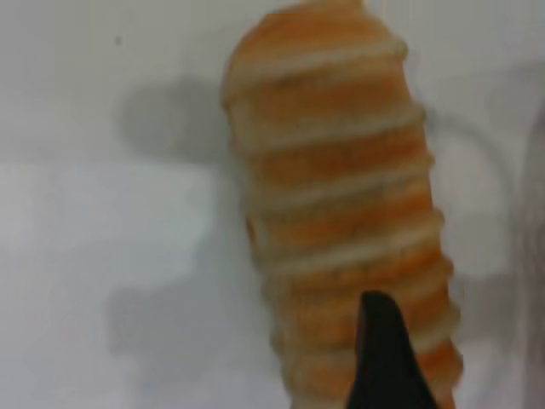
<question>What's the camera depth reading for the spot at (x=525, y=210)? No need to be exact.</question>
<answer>roughly 18 centimeters</answer>
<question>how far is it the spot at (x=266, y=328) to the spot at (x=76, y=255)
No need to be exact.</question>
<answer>roughly 7 centimeters</answer>
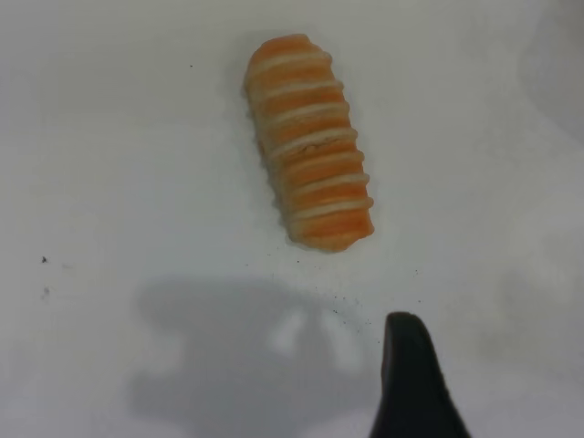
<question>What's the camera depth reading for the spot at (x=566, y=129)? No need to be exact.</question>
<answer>roughly 40 centimeters</answer>
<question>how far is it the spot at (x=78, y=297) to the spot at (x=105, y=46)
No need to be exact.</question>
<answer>roughly 16 centimeters</answer>
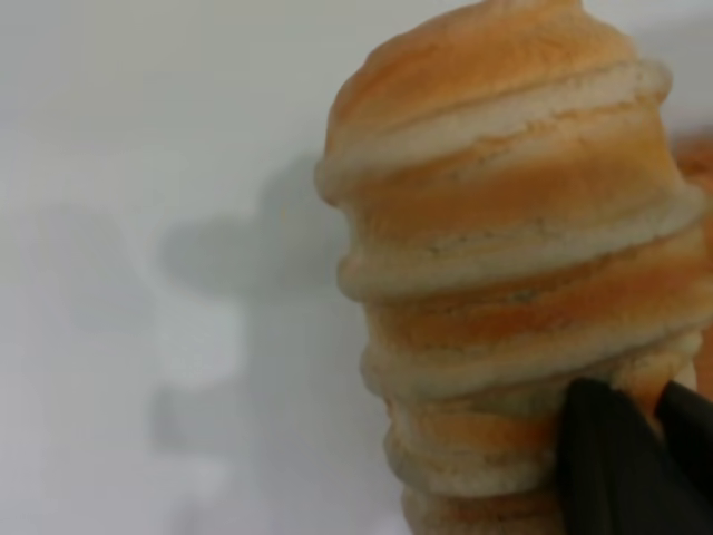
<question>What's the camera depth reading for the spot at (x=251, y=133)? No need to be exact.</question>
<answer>roughly 27 centimeters</answer>
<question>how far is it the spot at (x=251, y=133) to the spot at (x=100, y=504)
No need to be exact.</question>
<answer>roughly 15 centimeters</answer>
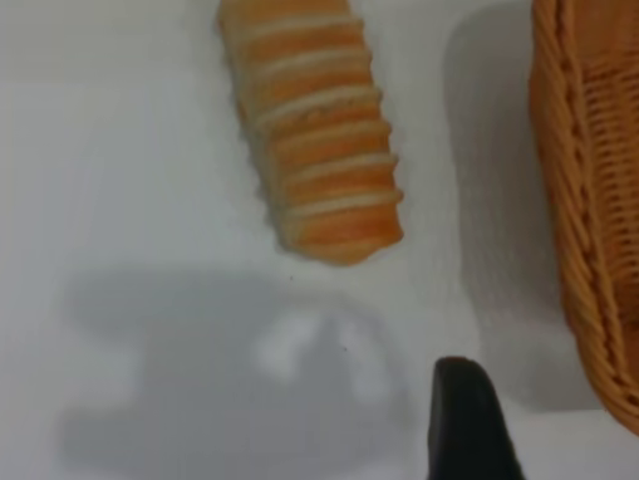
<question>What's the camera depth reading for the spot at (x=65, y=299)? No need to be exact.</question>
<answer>roughly 32 centimeters</answer>
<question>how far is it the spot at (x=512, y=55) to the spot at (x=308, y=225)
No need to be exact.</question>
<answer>roughly 15 centimeters</answer>
